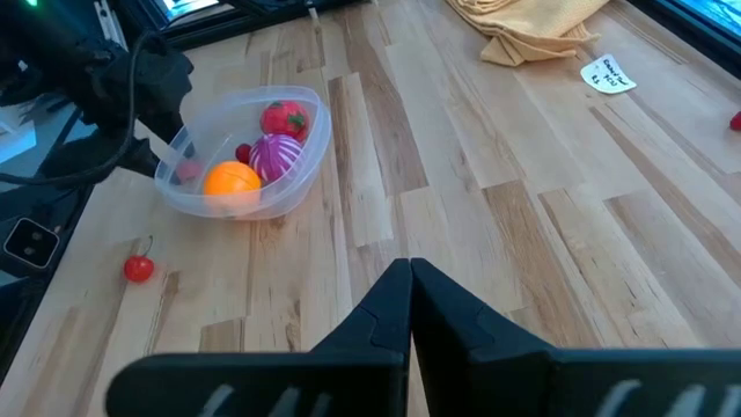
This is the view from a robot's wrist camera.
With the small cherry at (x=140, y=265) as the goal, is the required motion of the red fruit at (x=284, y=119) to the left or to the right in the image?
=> left
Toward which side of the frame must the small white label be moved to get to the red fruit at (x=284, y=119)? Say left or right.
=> left
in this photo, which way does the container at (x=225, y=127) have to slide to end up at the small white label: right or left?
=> right
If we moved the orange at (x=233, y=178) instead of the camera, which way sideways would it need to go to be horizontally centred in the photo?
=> right
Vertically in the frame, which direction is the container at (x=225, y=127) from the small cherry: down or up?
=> up
